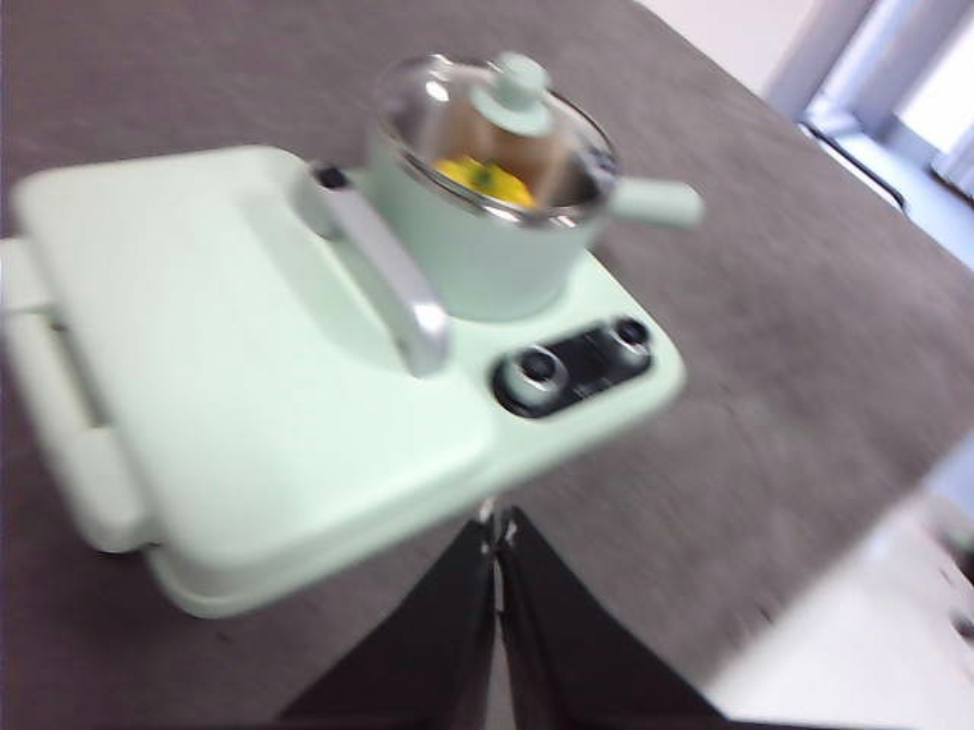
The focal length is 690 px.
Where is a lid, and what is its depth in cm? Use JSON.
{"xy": [481, 128], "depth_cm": 42.3}
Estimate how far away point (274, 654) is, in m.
0.339
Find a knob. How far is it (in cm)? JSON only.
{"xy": [533, 373], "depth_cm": 41.3}
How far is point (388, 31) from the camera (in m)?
0.785
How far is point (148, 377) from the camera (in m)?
0.314
